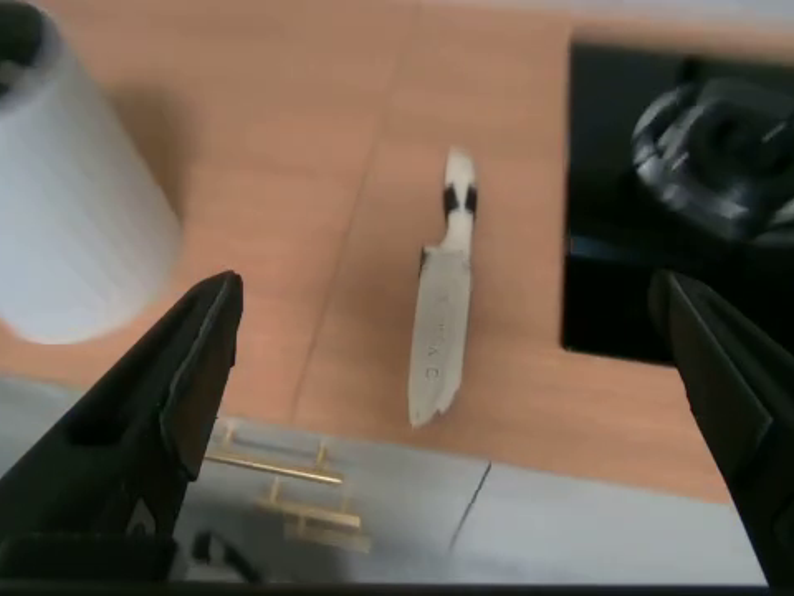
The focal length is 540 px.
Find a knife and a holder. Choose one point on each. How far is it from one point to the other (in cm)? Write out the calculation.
Knife: pixel (442, 307), depth ≈ 41.7 cm
Holder: pixel (23, 182), depth ≈ 31.3 cm
Difference across the image ≈ 26.2 cm
Depth difference = 41.7 - 31.3 = 10.4 cm
Distance = √(difference across the image² + depth difference²) = √(26.2² + 10.4²) = 28.2 cm
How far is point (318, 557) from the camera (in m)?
0.745
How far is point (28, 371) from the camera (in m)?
0.410
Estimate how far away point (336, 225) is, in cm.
47.1
